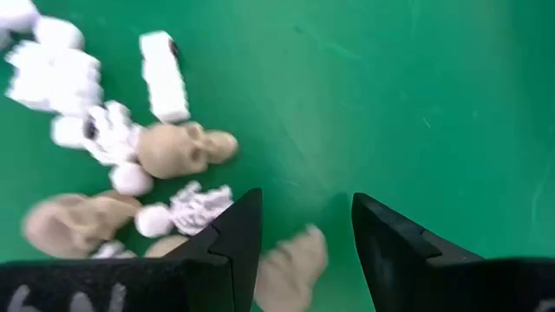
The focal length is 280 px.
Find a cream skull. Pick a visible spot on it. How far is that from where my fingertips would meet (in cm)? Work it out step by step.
Where the fingertips would meet: at (307, 204), depth ≈ 10.9 cm
Cream skull: at (185, 149), depth ≈ 9.6 cm
Forward = object depth - fingertip depth = 9.6 - 10.9 = -1.3 cm
Right of the fingertips ≈ -4.3 cm
Down from the fingertips ≈ -2.1 cm
Total distance = √(forward² + right² + down²) = √((-1.3)² + (-4.3)² + (-2.1)²) = 5.0 cm
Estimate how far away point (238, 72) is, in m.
0.11
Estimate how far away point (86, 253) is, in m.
0.09
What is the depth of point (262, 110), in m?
0.11
